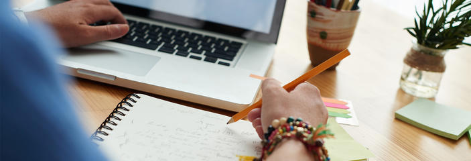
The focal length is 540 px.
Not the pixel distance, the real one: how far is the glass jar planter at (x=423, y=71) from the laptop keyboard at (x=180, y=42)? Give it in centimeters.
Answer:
35.1 centimeters.
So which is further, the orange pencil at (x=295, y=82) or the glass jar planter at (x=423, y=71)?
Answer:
The glass jar planter.
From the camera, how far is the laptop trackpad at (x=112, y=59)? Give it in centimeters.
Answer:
73.9 centimeters.
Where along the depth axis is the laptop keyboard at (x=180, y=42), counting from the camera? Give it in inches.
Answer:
31.3 inches.
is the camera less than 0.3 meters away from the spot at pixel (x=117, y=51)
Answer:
No.
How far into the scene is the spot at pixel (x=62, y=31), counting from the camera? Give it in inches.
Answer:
29.1 inches.
